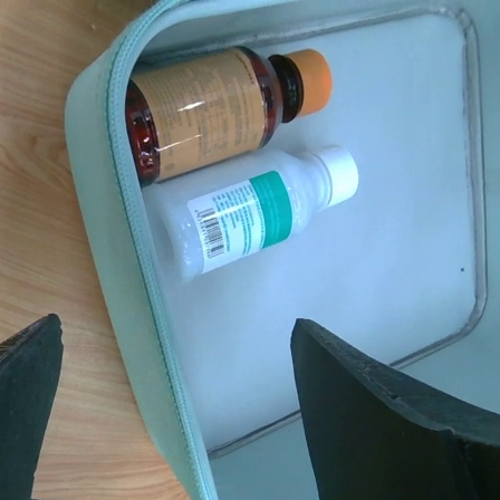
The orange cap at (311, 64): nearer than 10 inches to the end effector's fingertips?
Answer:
yes
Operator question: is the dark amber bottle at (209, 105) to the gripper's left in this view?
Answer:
no
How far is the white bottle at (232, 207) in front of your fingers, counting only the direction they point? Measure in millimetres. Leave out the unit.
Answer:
65
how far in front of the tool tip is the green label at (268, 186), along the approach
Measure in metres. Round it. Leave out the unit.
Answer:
0.08
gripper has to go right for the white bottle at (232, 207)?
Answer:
yes
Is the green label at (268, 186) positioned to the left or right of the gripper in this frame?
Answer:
right
